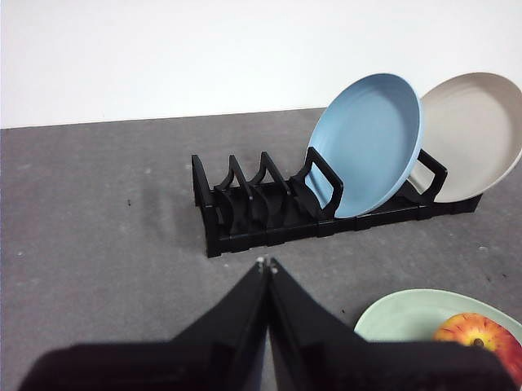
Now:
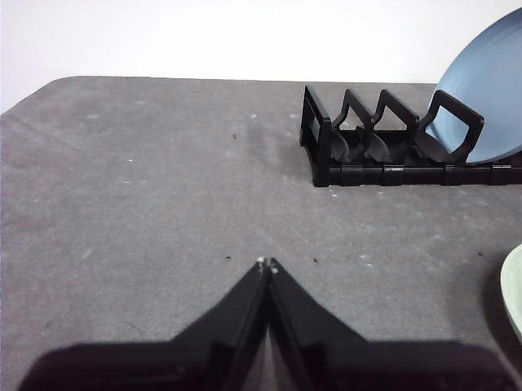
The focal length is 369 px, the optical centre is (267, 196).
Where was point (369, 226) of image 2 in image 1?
hidden
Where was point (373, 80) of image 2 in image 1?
[265, 108]
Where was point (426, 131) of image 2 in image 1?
[305, 181]
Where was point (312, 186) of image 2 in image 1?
[206, 258]
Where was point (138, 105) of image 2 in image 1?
[22, 171]
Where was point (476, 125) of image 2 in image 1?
[338, 189]
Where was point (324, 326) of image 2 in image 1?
on the gripper
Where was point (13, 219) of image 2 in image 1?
out of view
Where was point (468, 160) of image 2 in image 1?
[336, 216]
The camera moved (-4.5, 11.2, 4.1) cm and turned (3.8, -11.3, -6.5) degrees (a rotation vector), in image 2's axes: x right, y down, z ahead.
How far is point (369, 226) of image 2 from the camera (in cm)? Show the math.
Same point in image 1: hidden, so can't triangulate
Depth by eye ≈ 35.1 cm
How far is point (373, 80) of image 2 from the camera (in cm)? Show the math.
Same point in image 1: (265, 108)
Lens distortion: small
Corrected for the turn = (265, 108) rotated by (-3.8, 11.3, 6.5) degrees = (347, 136)
Disparity in y = 136 - 80 = 56 px
Pixels from centre = 136 - 196 = -60 px
Depth = (focal length × move down - pixels from centre × move ahead) / disparity = (369 × 11.2 - (-60) × 4.1) / 56 = (4132.8 - (-246)) / 56 = 4378.8 / 56 = 78.2 cm
